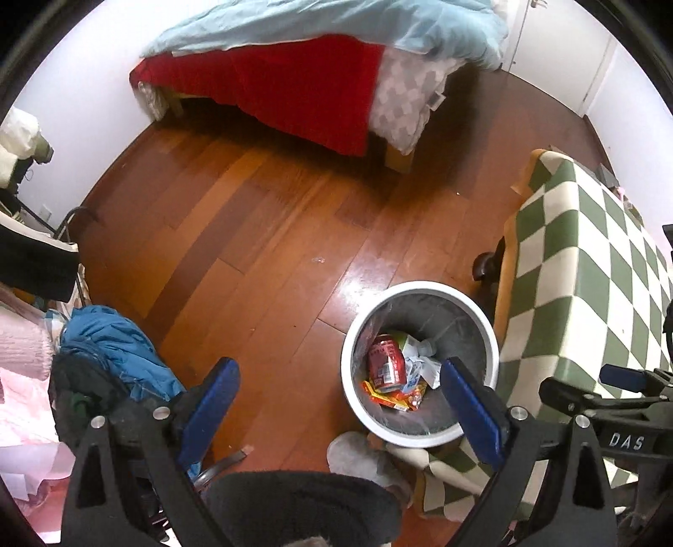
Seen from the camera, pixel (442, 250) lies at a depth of 0.69 meters.
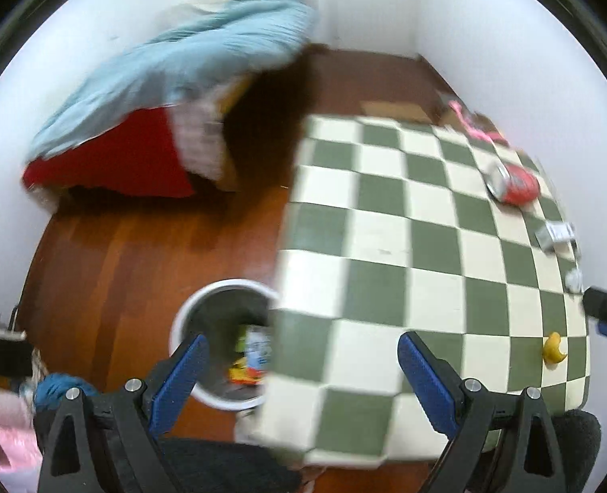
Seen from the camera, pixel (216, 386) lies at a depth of 0.42 meters.
